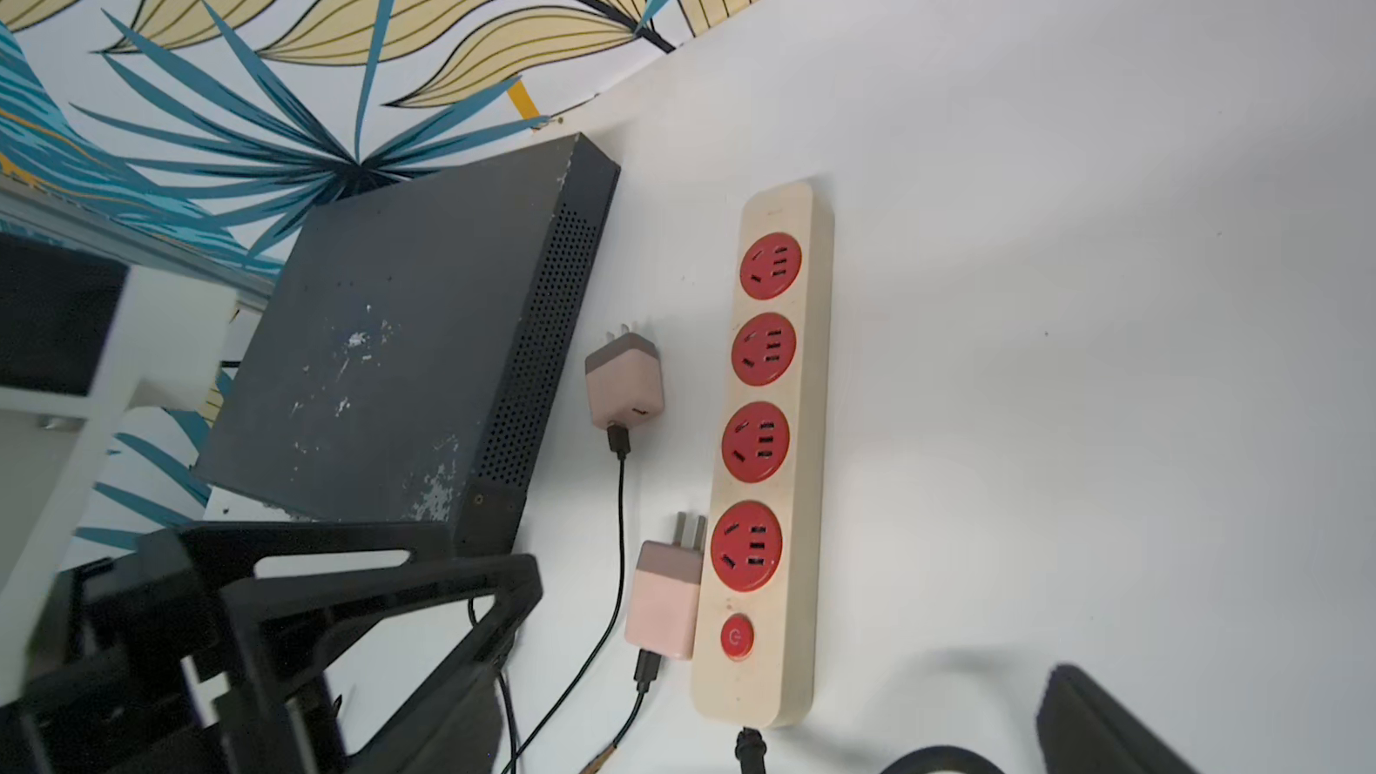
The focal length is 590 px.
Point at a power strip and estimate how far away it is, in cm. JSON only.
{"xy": [753, 642], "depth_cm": 24.9}
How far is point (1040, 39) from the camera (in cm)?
31.4
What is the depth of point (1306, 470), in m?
0.202
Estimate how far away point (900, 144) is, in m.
0.337
